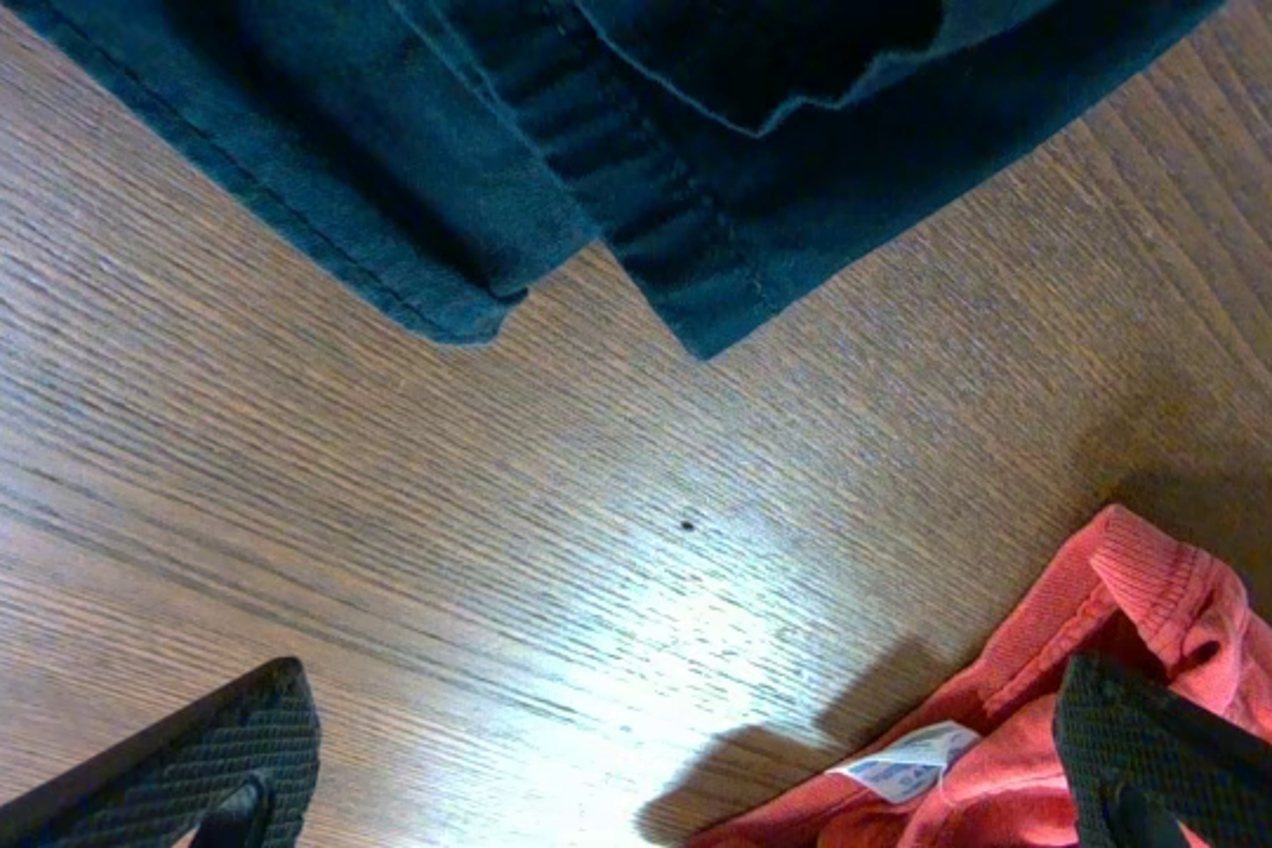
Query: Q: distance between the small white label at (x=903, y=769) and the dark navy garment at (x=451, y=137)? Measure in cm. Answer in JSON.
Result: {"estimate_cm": 18.9}
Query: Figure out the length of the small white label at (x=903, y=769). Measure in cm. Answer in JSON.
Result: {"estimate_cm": 3.4}
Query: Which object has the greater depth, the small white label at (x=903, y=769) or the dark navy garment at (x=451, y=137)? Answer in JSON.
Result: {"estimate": "small white label"}
